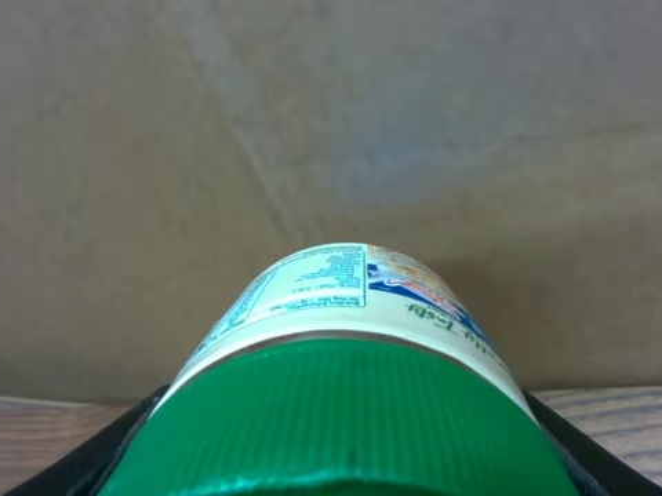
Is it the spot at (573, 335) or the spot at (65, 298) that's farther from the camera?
the spot at (65, 298)
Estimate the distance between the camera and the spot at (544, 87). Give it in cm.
13.0 centimetres
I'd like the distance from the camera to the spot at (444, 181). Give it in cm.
15.9 centimetres
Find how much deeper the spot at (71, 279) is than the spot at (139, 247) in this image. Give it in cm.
3.5 centimetres
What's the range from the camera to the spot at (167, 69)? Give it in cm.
15.8 centimetres
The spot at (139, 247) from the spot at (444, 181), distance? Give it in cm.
15.5 centimetres
